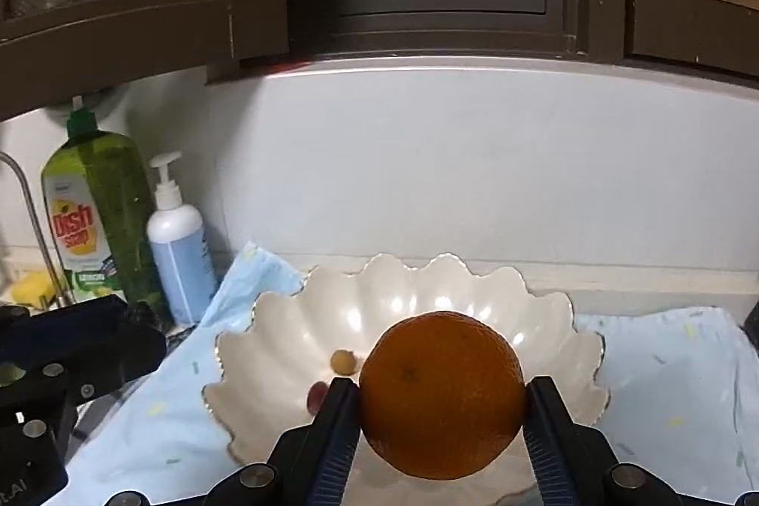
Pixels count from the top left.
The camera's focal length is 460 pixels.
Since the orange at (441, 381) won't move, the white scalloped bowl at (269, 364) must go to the right in the image to meet it.
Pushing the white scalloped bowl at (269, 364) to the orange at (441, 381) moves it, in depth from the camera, closer
